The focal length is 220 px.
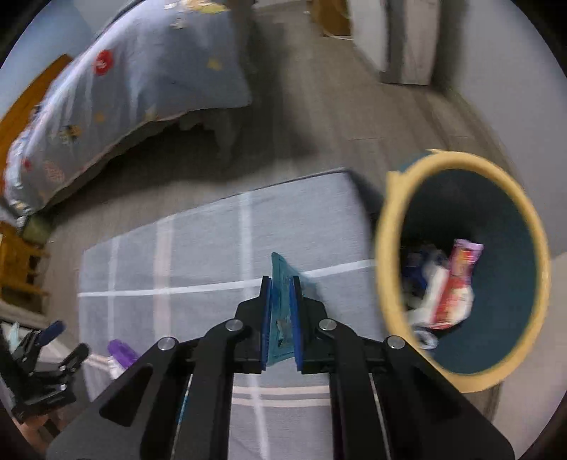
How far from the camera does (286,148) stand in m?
0.580

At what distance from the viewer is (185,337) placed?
21.8cm

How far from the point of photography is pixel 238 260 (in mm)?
235

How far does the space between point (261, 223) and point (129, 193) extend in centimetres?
73.5

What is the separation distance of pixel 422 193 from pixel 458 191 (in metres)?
0.073

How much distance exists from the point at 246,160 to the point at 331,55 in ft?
2.475

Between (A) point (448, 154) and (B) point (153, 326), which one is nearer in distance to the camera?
(A) point (448, 154)

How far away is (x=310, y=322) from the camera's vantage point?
81mm

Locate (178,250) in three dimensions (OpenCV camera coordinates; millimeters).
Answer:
(-133, 25, 260)

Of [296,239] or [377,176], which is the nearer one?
[296,239]

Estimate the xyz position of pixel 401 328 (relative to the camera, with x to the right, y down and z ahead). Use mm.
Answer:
(96, 77, 142)

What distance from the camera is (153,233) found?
28.1 cm

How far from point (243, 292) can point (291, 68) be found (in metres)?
0.961

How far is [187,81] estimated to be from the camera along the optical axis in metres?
0.362

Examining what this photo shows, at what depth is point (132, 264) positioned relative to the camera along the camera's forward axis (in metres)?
0.273

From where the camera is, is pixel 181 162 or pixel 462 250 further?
pixel 181 162

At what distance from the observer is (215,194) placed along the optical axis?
57.4cm

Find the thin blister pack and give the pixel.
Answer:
(280, 283)
